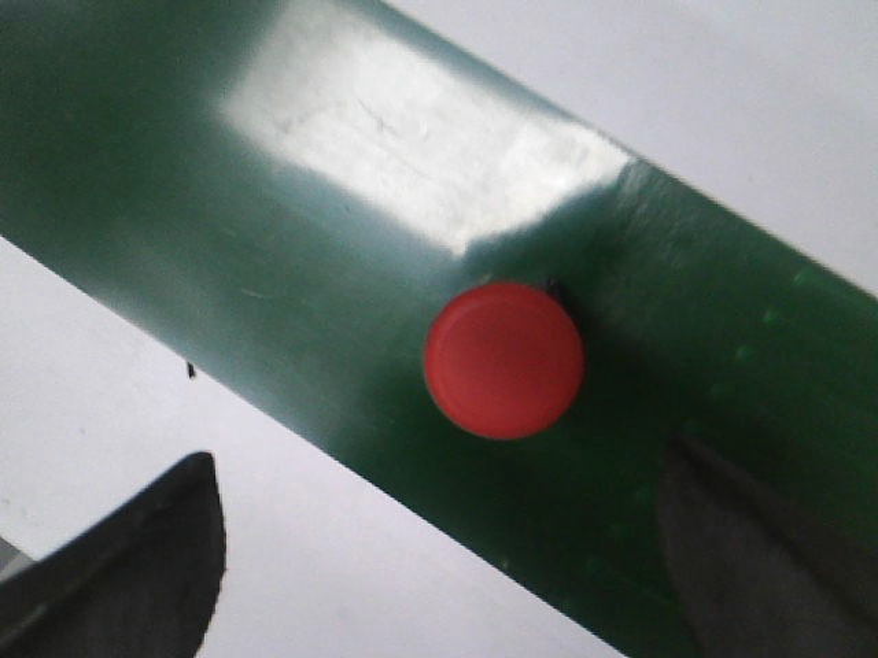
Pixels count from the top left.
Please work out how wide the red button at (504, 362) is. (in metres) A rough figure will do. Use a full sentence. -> The width across the red button at (504, 362) works out to 0.04 m.
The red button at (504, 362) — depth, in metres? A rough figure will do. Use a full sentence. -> The z-distance from the camera to the red button at (504, 362) is 0.17 m.
